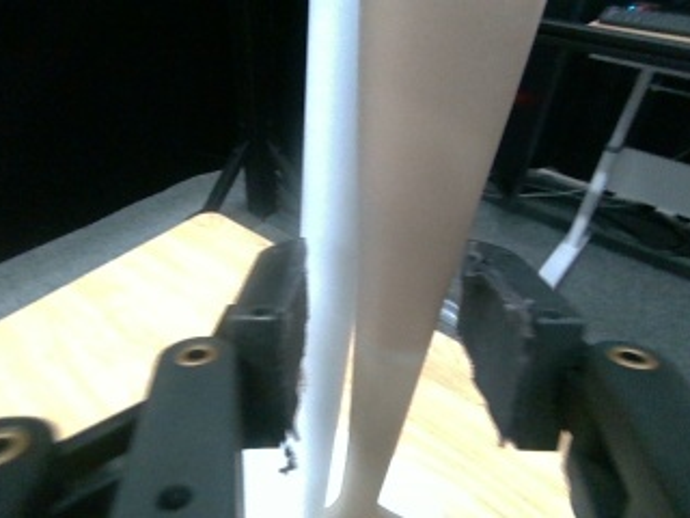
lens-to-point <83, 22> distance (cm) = 114.3
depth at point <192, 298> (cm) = 51.7
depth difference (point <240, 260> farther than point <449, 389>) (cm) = 13.4
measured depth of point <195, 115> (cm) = 149.1
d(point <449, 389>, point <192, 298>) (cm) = 28.8
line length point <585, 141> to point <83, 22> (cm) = 168.6
